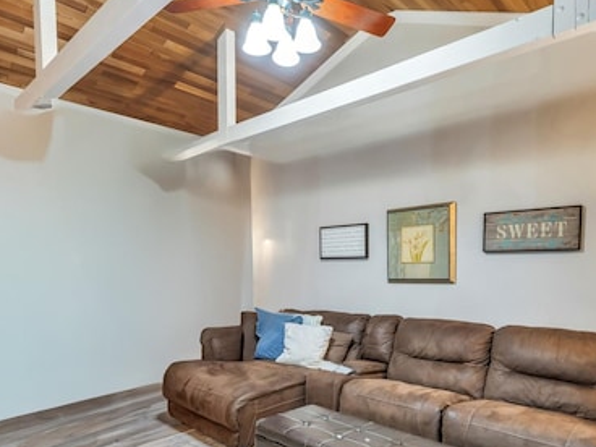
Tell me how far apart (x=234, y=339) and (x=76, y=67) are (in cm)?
249

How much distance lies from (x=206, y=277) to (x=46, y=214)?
5.76ft

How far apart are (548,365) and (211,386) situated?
227cm

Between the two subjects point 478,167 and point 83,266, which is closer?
point 478,167

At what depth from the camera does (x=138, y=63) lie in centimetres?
395

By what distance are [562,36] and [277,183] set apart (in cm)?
375

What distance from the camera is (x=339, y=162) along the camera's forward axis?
14.8 ft

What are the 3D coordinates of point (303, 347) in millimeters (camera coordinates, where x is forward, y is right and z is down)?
(3672, 62, 1075)

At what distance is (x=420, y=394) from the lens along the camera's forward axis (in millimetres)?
2695

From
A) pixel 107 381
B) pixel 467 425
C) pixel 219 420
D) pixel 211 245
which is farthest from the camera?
pixel 211 245

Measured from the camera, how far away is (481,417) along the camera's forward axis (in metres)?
2.33

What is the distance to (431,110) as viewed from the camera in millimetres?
3717

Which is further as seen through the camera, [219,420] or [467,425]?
[219,420]

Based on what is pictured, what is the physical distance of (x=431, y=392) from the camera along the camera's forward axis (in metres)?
2.72

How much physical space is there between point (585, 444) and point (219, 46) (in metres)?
3.80

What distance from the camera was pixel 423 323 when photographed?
334cm

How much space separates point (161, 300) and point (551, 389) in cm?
376

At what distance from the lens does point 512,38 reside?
6.35 ft

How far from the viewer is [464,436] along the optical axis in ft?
7.65

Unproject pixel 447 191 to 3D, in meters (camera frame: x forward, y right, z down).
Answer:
(3.59, 1.28, -0.26)

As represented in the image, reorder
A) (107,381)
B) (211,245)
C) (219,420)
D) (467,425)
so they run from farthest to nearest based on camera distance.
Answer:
1. (211,245)
2. (107,381)
3. (219,420)
4. (467,425)

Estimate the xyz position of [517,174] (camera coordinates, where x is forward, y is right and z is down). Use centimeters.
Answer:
(317, 167, -37)
